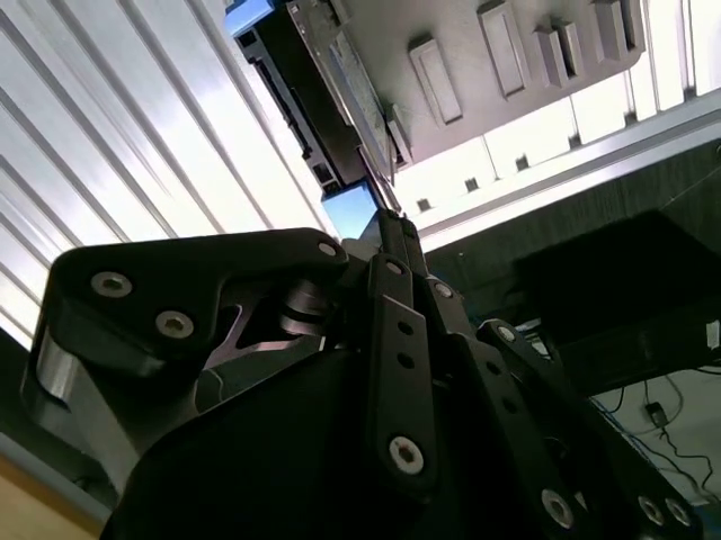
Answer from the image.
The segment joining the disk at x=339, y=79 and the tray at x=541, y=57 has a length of 17.1 cm.
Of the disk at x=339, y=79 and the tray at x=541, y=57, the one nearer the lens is the disk.
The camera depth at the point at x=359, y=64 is 27.9 cm.
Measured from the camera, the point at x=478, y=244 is 129.0 cm away.
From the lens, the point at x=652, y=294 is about 100.3 cm away.
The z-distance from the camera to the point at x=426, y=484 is 6.3 cm.
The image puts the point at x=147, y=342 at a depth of 7.1 cm.
